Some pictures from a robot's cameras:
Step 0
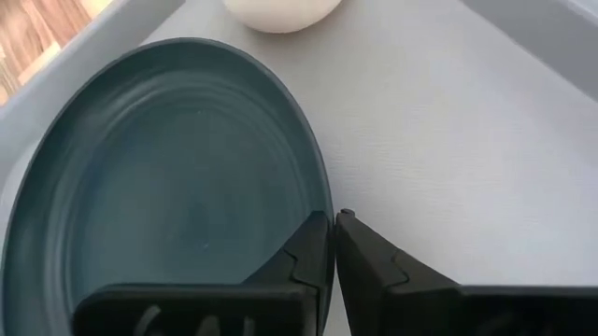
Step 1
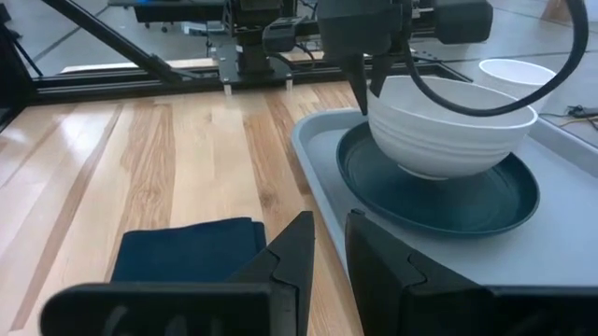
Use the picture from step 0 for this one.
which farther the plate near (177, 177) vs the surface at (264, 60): The surface at (264, 60).
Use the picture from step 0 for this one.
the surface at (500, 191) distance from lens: 13.3 cm.
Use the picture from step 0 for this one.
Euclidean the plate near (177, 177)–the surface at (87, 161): 5.6 cm.
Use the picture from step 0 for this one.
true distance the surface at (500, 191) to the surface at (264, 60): 13.8 cm.
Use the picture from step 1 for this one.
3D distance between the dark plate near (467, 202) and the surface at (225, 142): 29.0 cm.
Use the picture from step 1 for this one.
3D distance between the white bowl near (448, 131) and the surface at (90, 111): 48.8 cm.
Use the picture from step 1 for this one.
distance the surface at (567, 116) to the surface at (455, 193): 294.1 cm.
